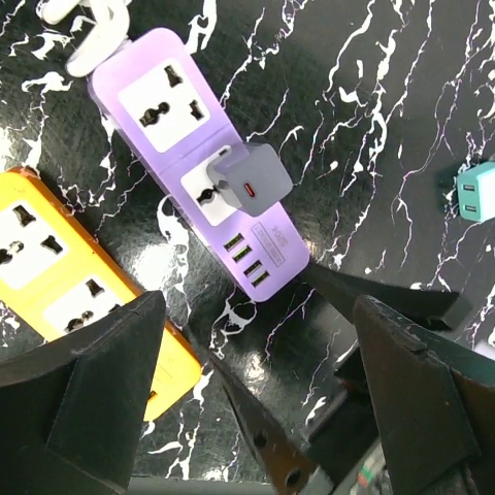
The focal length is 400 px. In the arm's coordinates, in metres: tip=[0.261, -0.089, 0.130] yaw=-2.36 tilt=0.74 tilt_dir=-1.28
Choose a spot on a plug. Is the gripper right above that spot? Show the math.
Plug: pixel (249, 180)
Spot straight below the gripper: (185, 240)
Error right in the image ≈ 0.016 m
Error up in the image ≈ 0.042 m
Image right, in the arm's axes = (cos(yaw), sin(yaw)) = (cos(-2.36), sin(-2.36)) = (-0.710, -0.704)
Image up, in the arm's axes = (-sin(yaw), cos(yaw)) = (0.704, -0.710)
Move = error right × image right + error up × image up = 0.016 × (-0.710, -0.704) + 0.042 × (0.704, -0.710) = (0.018, -0.041) m
Target = tip + move = (0.261, -0.089) + (0.018, -0.041) = (0.279, -0.130) m
Distance to move = √(0.018² + (-0.041)²) = 0.045 m
Lined up (within 0.02 m)? 0.045 ≥ 0.02, so no
